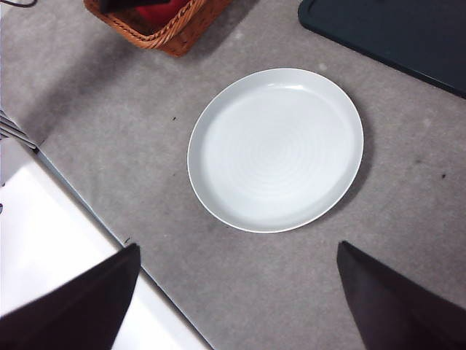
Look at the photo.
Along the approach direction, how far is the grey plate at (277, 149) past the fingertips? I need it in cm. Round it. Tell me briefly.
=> The approach depth from the fingertips to the grey plate at (277, 149) is about 23 centimeters.
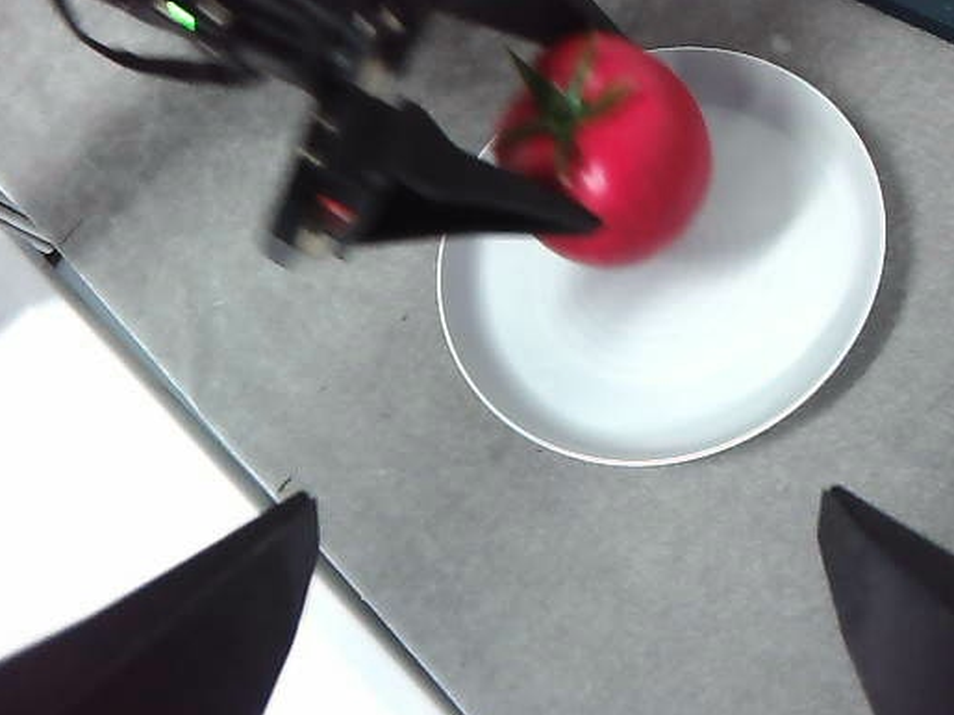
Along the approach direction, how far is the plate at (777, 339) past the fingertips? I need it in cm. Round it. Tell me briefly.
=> The approach depth from the fingertips to the plate at (777, 339) is about 20 centimeters.
